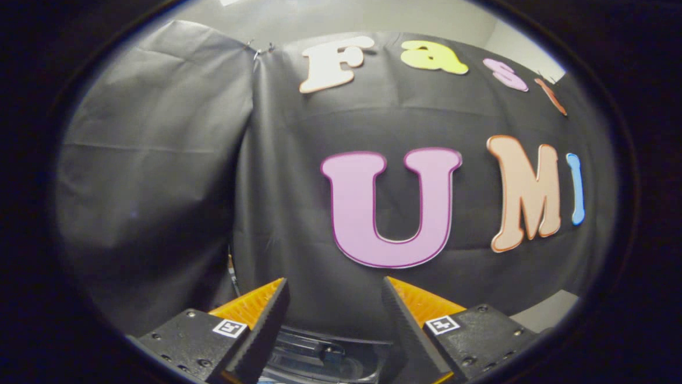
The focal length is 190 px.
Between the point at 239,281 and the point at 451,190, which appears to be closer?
the point at 451,190

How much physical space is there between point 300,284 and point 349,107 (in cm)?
49.9

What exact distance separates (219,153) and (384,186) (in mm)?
397

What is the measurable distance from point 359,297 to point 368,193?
0.266m

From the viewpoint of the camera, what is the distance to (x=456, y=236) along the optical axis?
12.63 inches

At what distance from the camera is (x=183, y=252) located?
0.295 m

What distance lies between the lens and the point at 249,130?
45.9 centimetres

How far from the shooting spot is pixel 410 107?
37.4 cm

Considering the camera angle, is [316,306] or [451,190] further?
[316,306]

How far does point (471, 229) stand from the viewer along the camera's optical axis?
312 millimetres

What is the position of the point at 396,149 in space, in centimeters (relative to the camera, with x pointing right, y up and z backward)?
(11.4, 10.1, -37.1)

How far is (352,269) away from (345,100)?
17.72 inches

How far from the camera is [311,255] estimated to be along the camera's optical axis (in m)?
0.405

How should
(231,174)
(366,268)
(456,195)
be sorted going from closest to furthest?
(456,195) < (366,268) < (231,174)

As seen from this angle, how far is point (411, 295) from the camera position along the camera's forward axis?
0.106 metres

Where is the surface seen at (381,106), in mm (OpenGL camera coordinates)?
(92, 227, -392)

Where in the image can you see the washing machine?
(323, 358)

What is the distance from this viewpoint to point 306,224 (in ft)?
1.365
